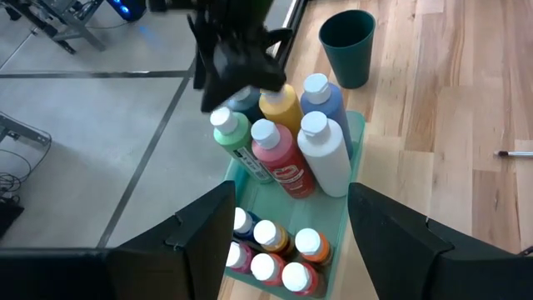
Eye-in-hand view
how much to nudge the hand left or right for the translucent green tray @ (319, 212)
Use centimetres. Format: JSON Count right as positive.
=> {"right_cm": 6.3}
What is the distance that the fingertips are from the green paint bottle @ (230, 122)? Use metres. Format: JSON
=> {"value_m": 0.224}
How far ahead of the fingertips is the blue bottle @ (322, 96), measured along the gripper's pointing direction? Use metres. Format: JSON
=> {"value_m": 0.200}
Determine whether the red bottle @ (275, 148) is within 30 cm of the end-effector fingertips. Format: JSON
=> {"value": true}
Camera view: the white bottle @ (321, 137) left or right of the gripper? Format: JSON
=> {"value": "right"}
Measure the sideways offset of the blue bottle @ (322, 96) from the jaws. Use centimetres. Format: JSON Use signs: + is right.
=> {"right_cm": 4.8}
